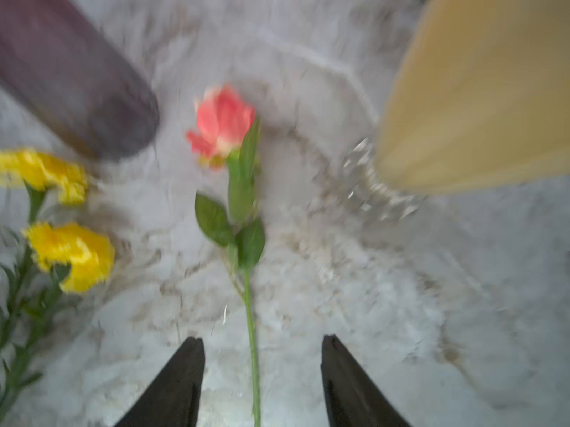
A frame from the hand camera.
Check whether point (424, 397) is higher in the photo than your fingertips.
Nope
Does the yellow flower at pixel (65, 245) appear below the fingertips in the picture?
Nope
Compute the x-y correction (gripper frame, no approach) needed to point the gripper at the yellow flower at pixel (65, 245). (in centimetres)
16.9 centimeters left; 2.6 centimeters down
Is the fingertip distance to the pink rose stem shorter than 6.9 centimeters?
Nope
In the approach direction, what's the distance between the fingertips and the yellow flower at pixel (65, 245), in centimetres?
10.6 centimeters
